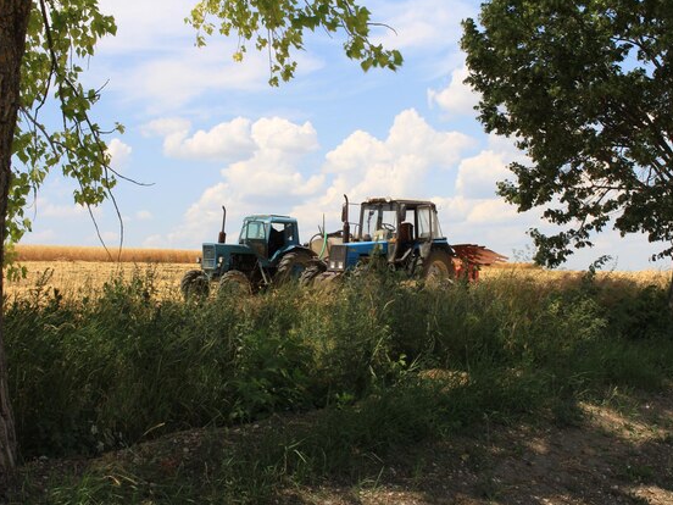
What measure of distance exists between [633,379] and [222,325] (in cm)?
535

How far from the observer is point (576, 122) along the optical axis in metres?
11.6

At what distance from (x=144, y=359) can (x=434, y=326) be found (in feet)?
11.5

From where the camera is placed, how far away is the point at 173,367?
5603 mm

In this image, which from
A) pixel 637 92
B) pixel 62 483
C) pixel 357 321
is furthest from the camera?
pixel 637 92

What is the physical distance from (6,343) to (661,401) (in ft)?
23.4

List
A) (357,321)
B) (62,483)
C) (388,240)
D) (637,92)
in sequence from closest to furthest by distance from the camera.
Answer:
(62,483), (357,321), (637,92), (388,240)

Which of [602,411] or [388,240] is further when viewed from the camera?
[388,240]

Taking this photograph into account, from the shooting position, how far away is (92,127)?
22.6 feet

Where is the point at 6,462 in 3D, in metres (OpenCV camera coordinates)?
(-1.93, 1.23, 4.17)

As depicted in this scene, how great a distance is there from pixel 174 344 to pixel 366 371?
178 centimetres

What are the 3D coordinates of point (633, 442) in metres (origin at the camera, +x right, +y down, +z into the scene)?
(2.83, 1.80, 6.85)

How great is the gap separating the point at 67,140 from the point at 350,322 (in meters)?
3.47

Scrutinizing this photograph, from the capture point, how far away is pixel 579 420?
698 cm

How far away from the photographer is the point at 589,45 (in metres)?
10.9

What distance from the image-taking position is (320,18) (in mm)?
5970

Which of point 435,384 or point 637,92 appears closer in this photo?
point 435,384

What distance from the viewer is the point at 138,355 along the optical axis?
550 centimetres

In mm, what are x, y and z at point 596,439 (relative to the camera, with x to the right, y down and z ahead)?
(2423, 1743, 6695)

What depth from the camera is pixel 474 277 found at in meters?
16.1

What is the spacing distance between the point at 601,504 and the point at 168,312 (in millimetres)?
3823

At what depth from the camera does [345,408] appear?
562 centimetres
